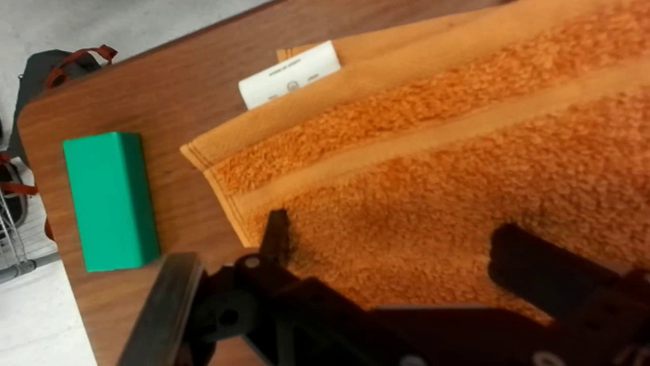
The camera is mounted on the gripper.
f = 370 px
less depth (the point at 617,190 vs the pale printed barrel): pale printed barrel not found
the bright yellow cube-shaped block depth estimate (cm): not visible
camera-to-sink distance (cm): not in this picture
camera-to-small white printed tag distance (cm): 15.5
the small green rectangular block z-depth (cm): 16.8
